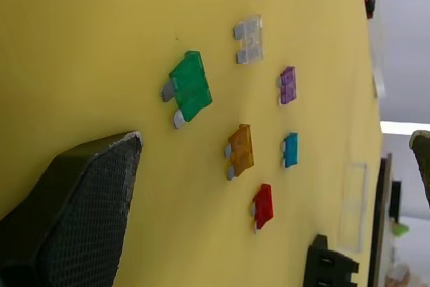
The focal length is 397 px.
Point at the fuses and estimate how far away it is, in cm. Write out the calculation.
Position in the image: (239, 148)
Edges: (236, 129), (241, 174)
Size in pixels = √((241 - 236)² + (174 - 129)²) = 45 px
True size ≈ 1.9 cm
Distance = focal length · true size / size in pixels = 397 · 1.9 / 45 = 16.8 cm
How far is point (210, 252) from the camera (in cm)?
14.5
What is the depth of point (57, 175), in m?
0.067
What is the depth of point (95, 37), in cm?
9.1
